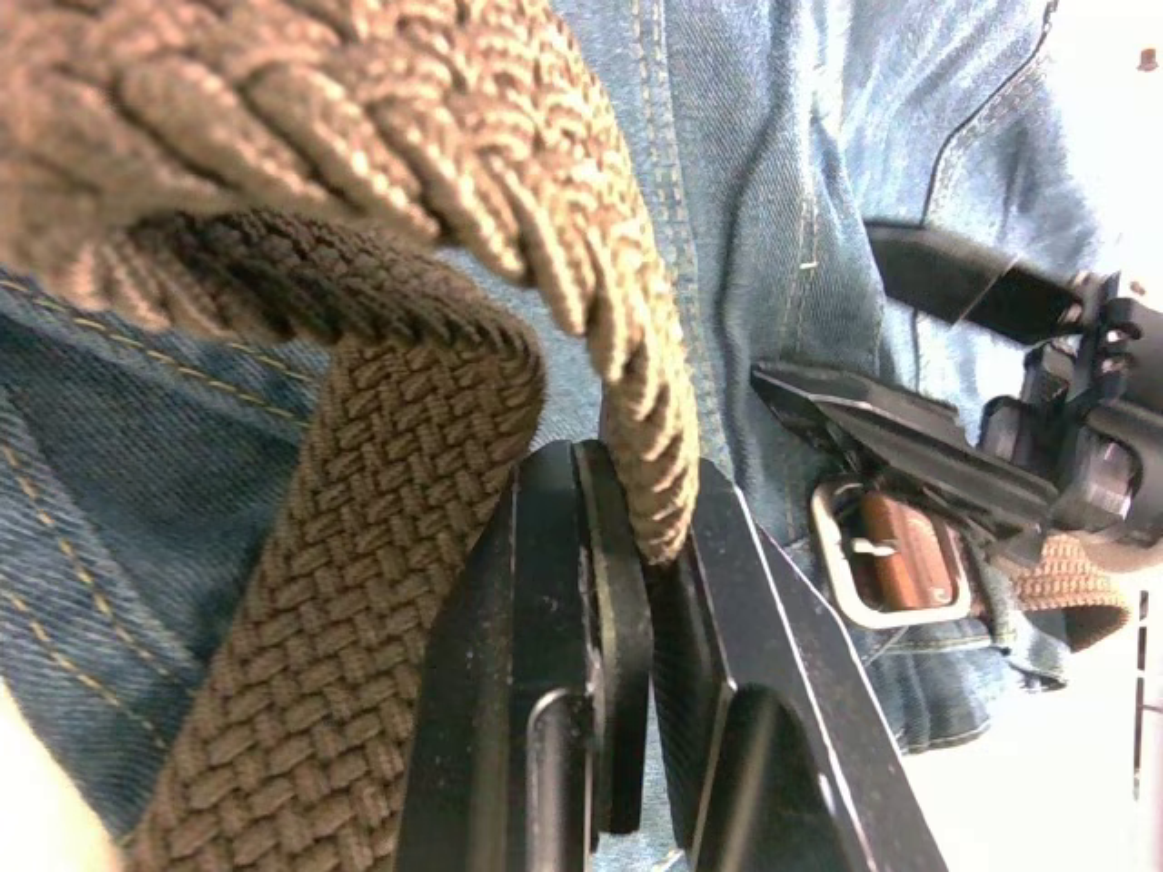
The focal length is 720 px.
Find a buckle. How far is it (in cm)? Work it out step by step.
Position in the image: (894, 562)
Endpoints: (880, 492), (904, 625)
Size in the image = √((904 − 880)² + (625 − 492)²) = 135 px
True size ≈ 3.8 cm
Depth = focal length × true size / size in the image = 720 × 3.8 / 135 = 20.3 cm
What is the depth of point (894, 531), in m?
0.196
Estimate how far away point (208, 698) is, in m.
0.088
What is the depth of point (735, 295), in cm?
17.4
